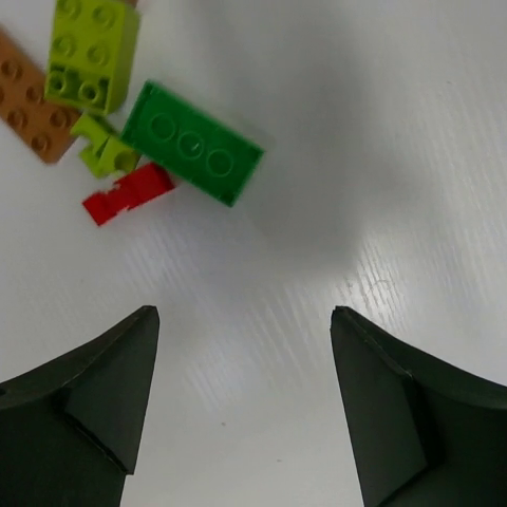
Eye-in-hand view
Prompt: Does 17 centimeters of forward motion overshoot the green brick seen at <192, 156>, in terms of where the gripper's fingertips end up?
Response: Yes.

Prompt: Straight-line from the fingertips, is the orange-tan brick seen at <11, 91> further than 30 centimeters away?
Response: No.

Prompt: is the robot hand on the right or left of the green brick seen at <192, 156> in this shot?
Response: Right.

